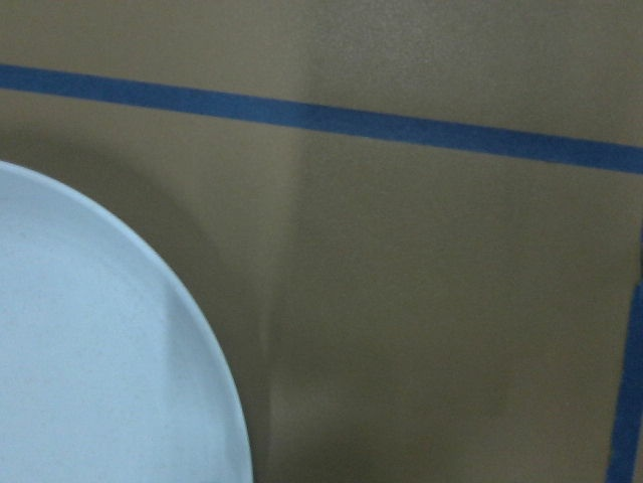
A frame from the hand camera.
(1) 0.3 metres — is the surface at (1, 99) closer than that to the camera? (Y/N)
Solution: Y.
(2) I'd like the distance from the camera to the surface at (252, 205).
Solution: Close to 0.181 metres.
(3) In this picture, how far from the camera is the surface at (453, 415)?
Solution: I'd say 0.176 metres.
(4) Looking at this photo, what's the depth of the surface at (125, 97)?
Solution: Somewhere near 0.185 metres.
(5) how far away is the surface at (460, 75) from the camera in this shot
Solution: Depth: 0.177 metres.
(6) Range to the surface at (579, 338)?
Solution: 0.173 metres or so.
